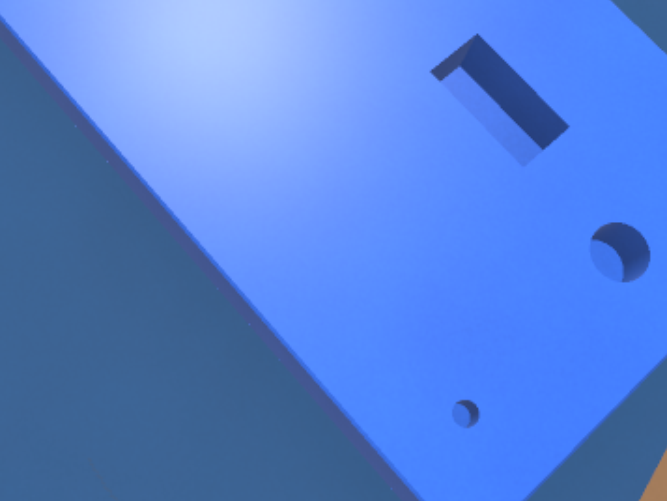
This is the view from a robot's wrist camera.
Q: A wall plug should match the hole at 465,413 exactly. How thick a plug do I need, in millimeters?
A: 4 millimetres.
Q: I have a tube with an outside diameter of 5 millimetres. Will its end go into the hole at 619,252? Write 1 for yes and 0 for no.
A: 1
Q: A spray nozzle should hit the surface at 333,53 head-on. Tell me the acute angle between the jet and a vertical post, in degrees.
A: 0 deg.
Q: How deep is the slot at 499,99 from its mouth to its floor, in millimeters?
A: 11 millimetres.
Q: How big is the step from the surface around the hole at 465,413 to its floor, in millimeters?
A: 5 millimetres.
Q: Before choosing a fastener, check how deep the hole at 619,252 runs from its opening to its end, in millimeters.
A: 10 millimetres.
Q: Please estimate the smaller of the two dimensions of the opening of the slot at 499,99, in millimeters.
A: 11 millimetres.
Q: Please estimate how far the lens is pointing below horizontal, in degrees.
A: 73 deg.
